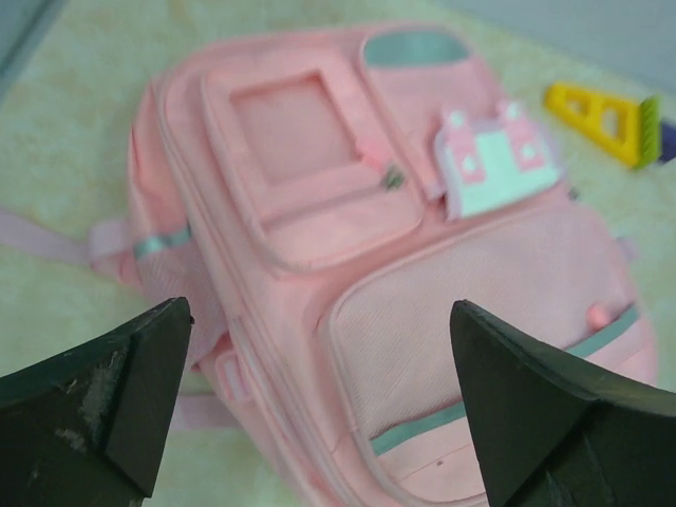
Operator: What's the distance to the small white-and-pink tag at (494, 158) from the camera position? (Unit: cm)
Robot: 33.1 cm
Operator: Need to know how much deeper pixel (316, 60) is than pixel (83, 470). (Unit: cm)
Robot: 23.4 cm
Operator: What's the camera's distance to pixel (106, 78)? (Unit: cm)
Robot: 41.6 cm
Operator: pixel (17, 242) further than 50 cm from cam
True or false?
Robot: false
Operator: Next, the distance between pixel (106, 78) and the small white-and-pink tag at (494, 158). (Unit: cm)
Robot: 35.4 cm
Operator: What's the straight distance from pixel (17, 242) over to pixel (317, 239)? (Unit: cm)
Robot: 25.3 cm
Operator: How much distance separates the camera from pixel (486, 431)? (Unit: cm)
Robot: 11.7 cm
